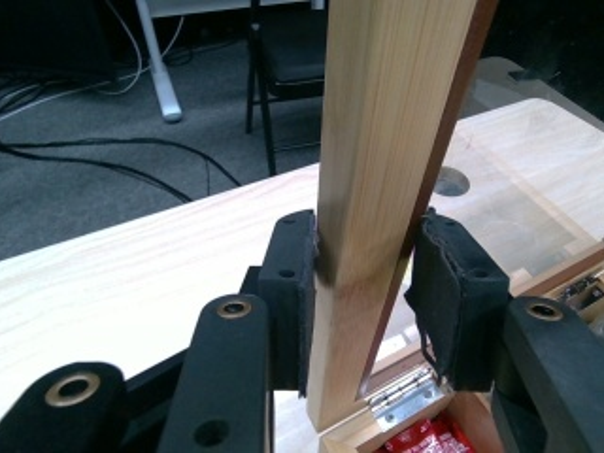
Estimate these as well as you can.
Measured from the camera, the point at column 27, row 382 is 28.2 centimeters away.
Measured from the camera, the point at column 121, row 144 is 150.1 centimeters away.
Measured from the camera, the point at column 193, row 38 is 207.4 centimeters away.
Measured from the camera, the point at column 216, row 172 is 140.1 centimeters away.
Measured from the camera, the point at column 327, row 350 is 13.3 centimeters away.
Measured from the camera, the point at column 365, row 319 is 12.3 centimeters away.
The camera's distance to the point at column 387, row 431 comes out to 19.2 centimeters.
Going straight from the point at column 121, row 144 to the point at column 327, row 350 covers 154.9 centimeters.
